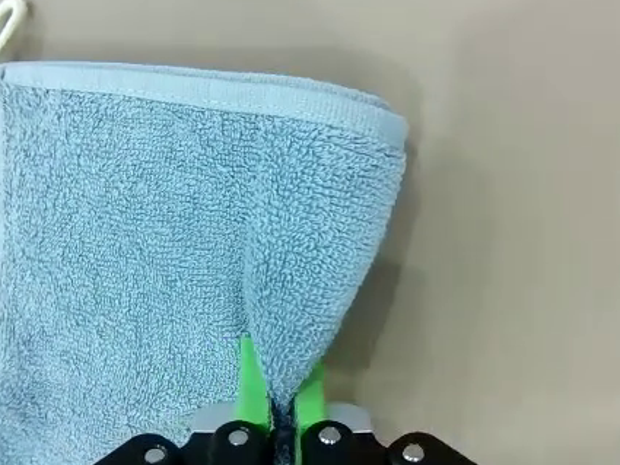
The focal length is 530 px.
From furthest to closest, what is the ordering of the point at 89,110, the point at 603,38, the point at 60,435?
1. the point at 60,435
2. the point at 89,110
3. the point at 603,38

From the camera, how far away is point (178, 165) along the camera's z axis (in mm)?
139

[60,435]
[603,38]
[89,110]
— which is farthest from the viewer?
[60,435]

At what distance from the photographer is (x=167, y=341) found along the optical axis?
0.151 m

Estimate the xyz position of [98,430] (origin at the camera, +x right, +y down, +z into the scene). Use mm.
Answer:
(-70, 68, 161)

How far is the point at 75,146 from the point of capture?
0.145 metres

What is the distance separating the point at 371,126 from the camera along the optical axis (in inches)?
4.80

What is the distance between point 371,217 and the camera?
126 millimetres

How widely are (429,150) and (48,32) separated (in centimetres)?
14.2

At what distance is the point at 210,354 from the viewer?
0.486 feet

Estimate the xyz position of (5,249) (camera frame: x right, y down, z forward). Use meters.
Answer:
(-0.102, 0.006, 0.158)

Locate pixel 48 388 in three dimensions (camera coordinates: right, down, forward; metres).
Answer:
(-0.089, 0.054, 0.162)

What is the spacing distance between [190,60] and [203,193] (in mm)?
48

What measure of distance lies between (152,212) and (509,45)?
10.9 centimetres

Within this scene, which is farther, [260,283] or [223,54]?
[223,54]

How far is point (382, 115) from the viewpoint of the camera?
0.122 m

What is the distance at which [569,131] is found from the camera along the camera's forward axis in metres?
0.129

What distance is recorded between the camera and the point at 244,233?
0.449 ft

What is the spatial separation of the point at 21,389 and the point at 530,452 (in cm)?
17.3

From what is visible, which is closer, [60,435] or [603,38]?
[603,38]

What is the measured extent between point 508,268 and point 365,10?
0.082 m

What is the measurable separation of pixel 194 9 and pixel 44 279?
99 mm

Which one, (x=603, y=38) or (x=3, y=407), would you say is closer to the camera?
(x=603, y=38)
